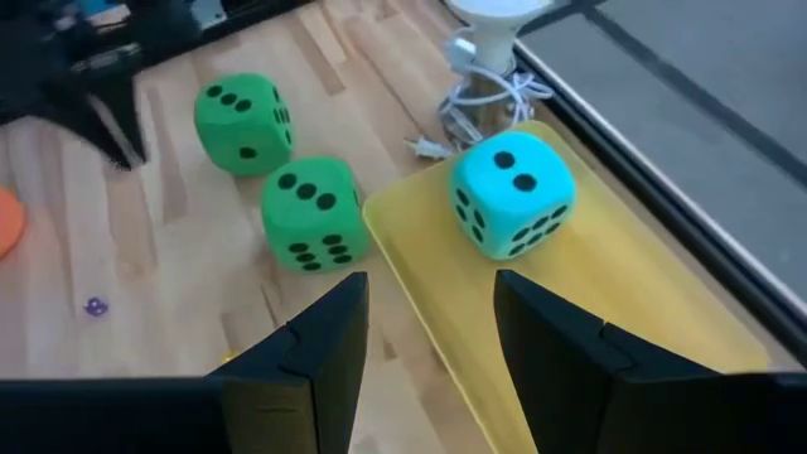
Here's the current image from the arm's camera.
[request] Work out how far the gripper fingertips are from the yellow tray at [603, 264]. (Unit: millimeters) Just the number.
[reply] 315
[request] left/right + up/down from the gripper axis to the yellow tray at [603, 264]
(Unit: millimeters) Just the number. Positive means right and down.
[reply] (172, 107)
